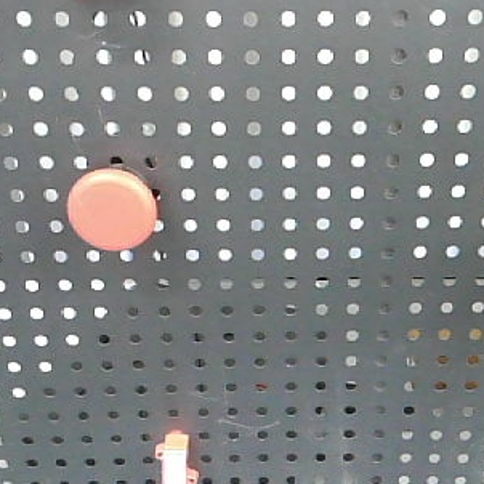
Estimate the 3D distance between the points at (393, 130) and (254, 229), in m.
0.080
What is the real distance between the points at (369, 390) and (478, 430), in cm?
6.6
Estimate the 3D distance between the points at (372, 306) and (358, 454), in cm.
9.2
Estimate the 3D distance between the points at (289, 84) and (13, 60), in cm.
11.9
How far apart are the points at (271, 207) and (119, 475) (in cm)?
18.1
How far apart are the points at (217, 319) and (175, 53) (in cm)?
13.2
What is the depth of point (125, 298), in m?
0.391
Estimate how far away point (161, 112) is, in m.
0.350
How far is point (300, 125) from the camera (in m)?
0.353
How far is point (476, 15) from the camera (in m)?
0.335
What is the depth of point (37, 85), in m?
0.344
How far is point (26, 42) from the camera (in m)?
0.337
